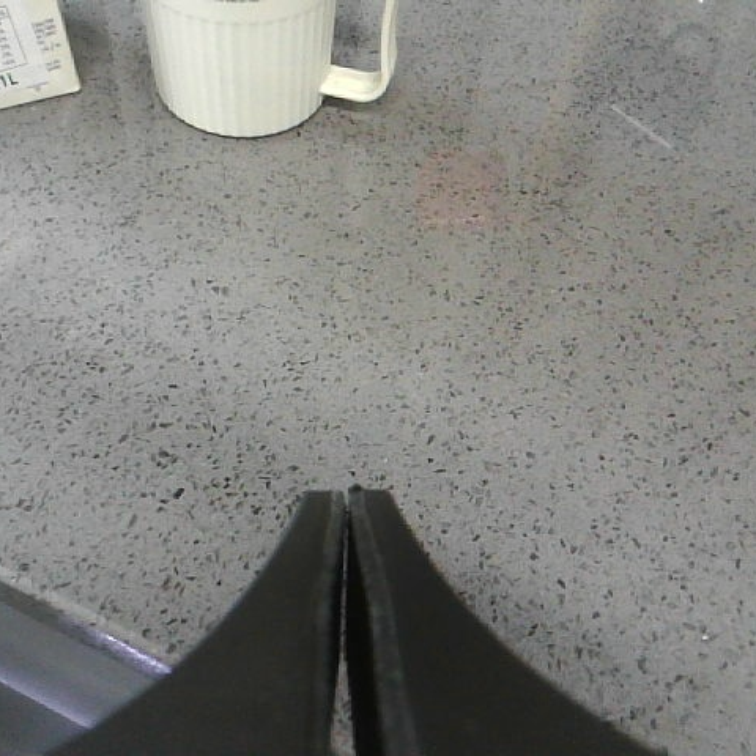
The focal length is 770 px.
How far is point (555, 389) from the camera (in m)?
0.266
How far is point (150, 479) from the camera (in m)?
0.236
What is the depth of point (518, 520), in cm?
23.6
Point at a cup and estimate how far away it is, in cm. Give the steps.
Pixel: (241, 66)
Endpoints: (153, 68), (392, 68)
Size in pixels = 392 - 153 = 239 px
True size ~ 9.7 cm
Depth = focal length * true size / size in pixels = 770 * 9.7 / 239 = 31.3 cm
